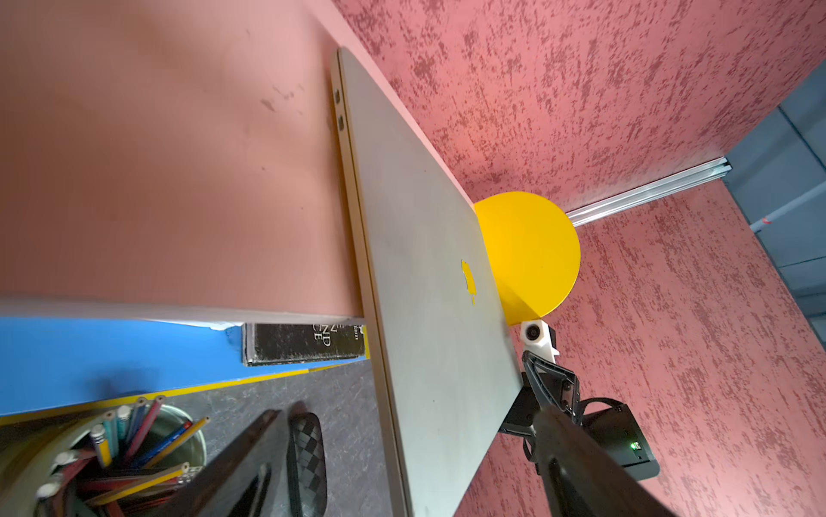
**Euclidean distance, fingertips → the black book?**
approx. 317 millimetres

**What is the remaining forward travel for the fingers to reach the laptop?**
approx. 53 millimetres

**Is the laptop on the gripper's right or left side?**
right

